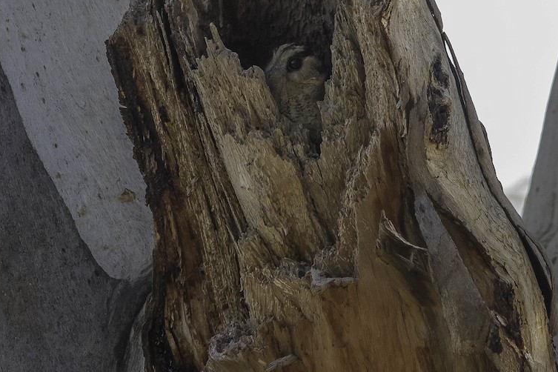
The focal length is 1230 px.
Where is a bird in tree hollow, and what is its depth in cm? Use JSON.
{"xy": [297, 86], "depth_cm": 116.2}
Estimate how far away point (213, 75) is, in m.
1.112
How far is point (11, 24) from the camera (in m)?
1.261
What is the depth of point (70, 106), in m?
1.245
